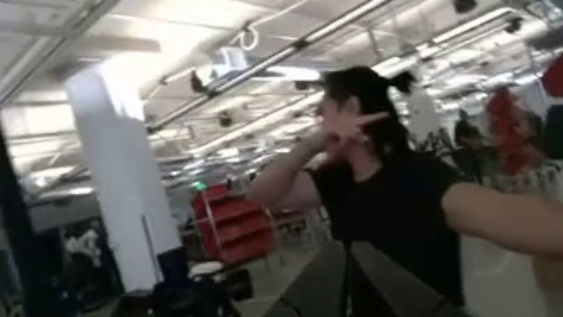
I'd like the distance from the camera to the spot at column 435, row 7.
a) 2.23 m
b) 4.73 m
=> b)
Length of the straight line joining the spot at column 493, row 38 and the spot at column 11, row 210?
a) 36.30 m
b) 18.47 m
c) 9.40 m
d) 4.78 m
=> d)
In the actual world, the spot at column 45, row 101 is how far from the spot at column 27, row 101?
a) 0.07 m
b) 0.16 m
=> b)
How far apart, point to point, are the spot at column 461, row 48 and the spot at column 141, row 148?
a) 1.59 m
b) 7.12 m
c) 15.06 m
d) 3.36 m
=> d)
Would you say the spot at column 141, row 148 or the spot at column 11, row 210 is farther from the camera?
a) the spot at column 141, row 148
b) the spot at column 11, row 210
=> a)
At what distance from the camera does the spot at column 27, row 101 appear?
a) 7.36 m
b) 2.81 m
c) 4.55 m
=> c)
